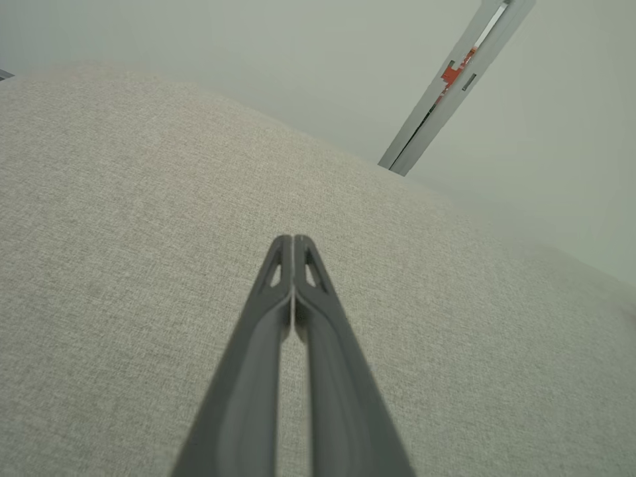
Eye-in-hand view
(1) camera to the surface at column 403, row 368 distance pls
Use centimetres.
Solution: Roughly 22.6 centimetres from the viewpoint.
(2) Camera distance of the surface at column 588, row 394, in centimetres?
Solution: Its depth is about 29.5 centimetres.
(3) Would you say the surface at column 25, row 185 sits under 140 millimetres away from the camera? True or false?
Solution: false
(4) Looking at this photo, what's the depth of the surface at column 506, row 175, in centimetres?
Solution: 78.0 centimetres or so.
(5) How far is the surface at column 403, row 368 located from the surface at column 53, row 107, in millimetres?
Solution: That's roughly 358 millimetres.
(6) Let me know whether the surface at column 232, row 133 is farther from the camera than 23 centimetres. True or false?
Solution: true
